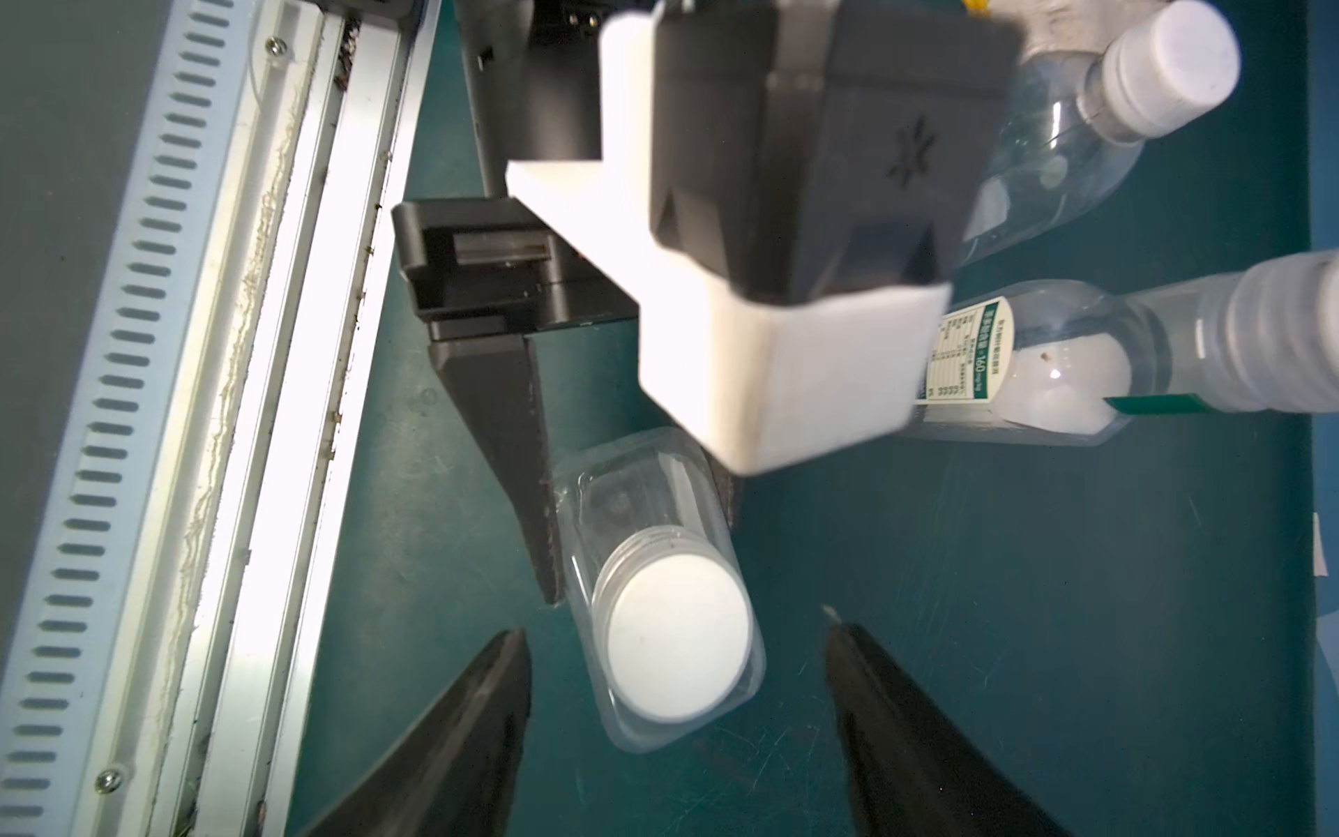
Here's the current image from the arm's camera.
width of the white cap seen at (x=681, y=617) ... 4 centimetres.
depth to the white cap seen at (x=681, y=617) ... 11 centimetres.
